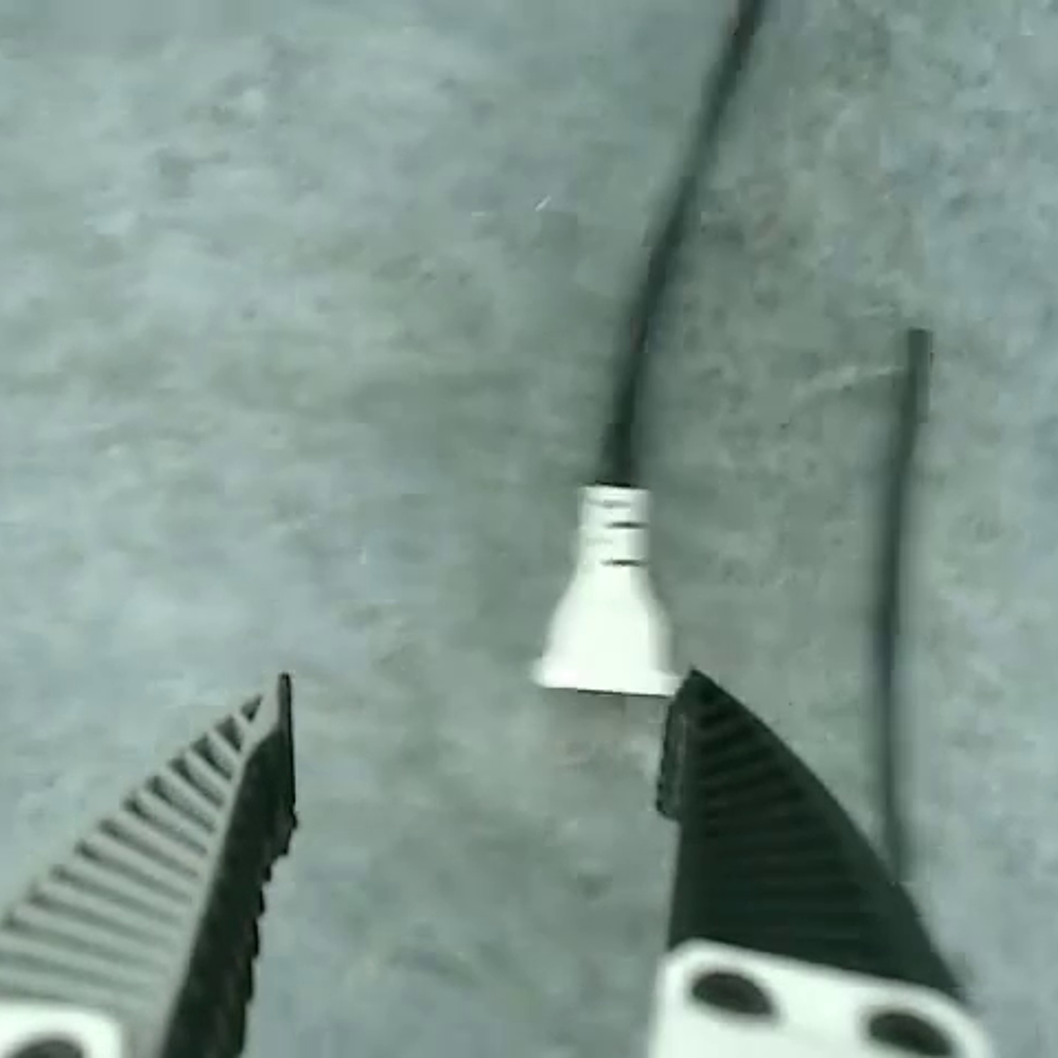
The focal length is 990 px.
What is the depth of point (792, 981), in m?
0.07
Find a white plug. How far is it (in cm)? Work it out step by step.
Position in the image: (609, 638)
Edge pixels: (604, 690), (623, 488)
Apparent size = √((623 - 604)² + (690 - 488)²) = 203 px
Real size ≈ 4.0 cm
Depth = focal length · real size / apparent size = 990 · 4.0 / 203 = 19.5 cm
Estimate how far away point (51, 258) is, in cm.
17.4
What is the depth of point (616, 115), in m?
0.18
